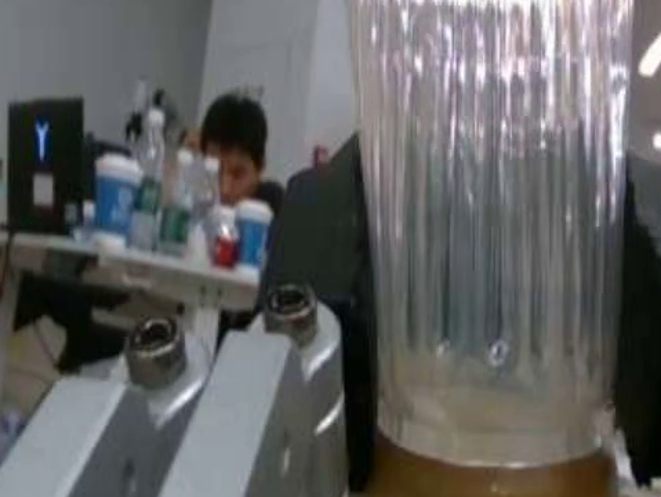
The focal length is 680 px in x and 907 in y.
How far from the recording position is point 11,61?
4251 mm

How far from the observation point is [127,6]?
4.697 m

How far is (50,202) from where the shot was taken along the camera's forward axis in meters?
1.662

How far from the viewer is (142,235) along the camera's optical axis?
138.2 cm

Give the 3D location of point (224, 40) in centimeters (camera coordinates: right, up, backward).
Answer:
(-54.9, 83.6, -361.5)

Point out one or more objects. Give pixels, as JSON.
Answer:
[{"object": "bottle", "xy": [493, 75]}]

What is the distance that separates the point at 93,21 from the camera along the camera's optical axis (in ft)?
14.932

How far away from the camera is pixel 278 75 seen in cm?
327.2

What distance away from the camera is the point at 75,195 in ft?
5.284

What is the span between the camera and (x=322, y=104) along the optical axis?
315.1 centimetres
